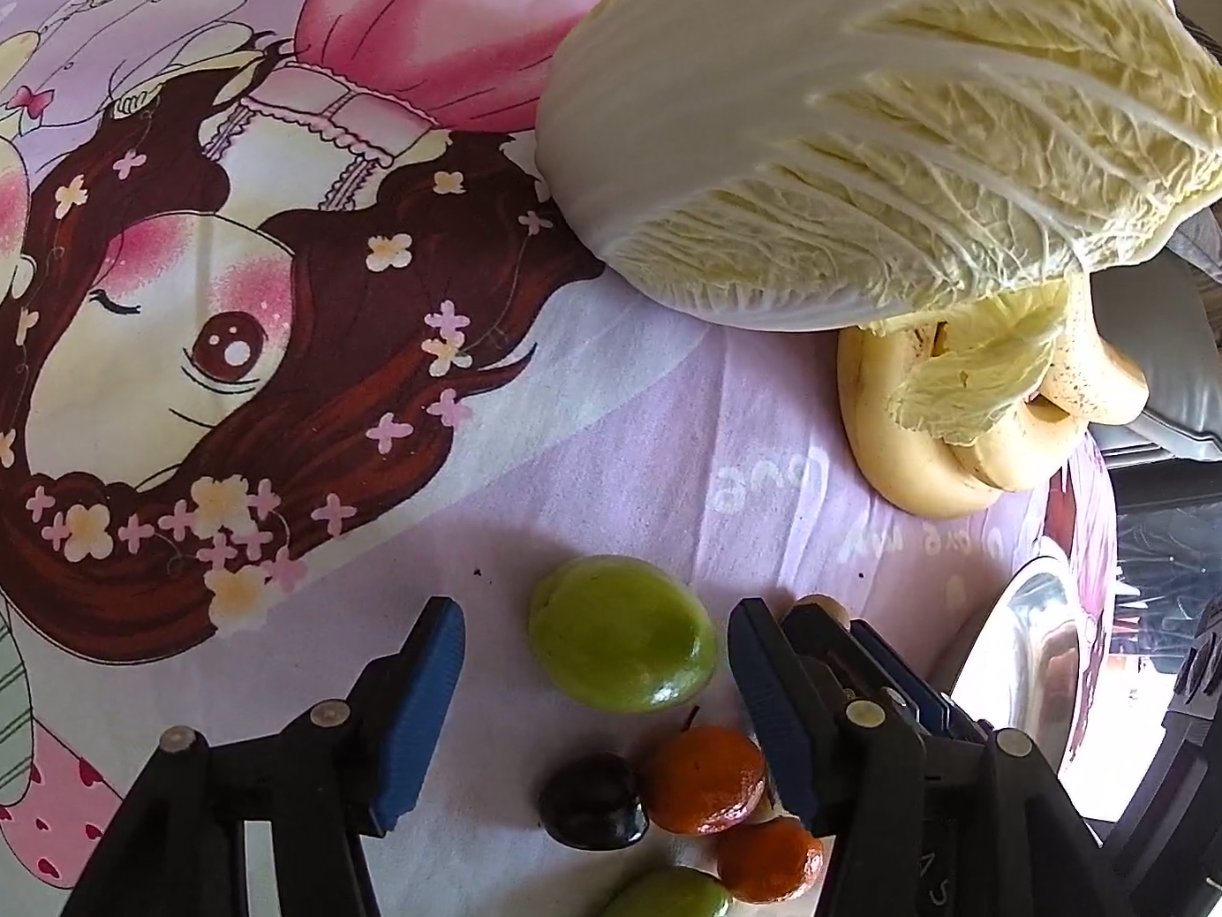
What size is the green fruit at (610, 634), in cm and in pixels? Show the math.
Actual size ≈ 4.7 cm
Edge pixels: (529, 634), (713, 634)
Apparent size = 713 - 529 = 184 px
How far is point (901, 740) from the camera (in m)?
0.065
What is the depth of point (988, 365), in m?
0.105
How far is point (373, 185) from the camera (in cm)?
13.2
